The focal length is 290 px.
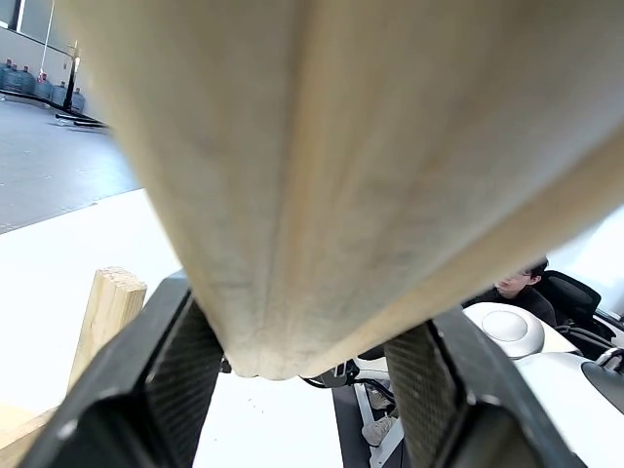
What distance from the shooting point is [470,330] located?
8.6 cm

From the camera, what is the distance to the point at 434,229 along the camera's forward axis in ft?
0.285

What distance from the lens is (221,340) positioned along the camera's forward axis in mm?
86

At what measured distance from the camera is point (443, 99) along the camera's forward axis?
81 millimetres

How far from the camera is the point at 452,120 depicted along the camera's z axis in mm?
81

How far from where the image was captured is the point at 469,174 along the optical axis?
0.276ft

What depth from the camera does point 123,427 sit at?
0.273ft
